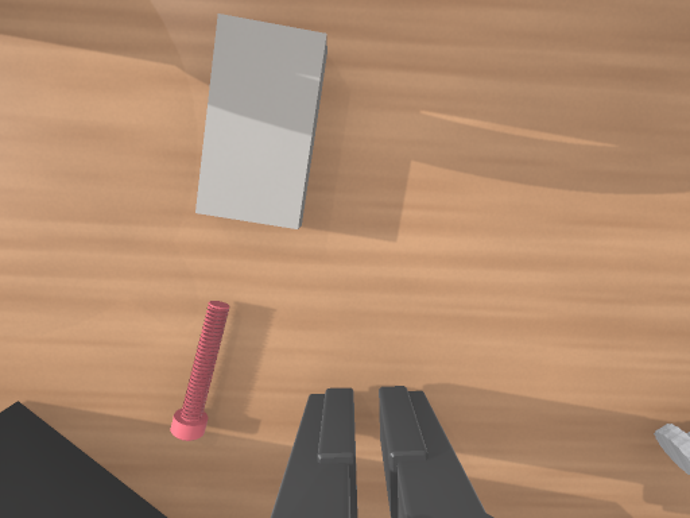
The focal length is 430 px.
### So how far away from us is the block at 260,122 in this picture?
0.084 m

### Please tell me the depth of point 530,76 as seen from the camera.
0.095 m

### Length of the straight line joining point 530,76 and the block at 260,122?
0.060 m

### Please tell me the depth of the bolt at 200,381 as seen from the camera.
0.097 m

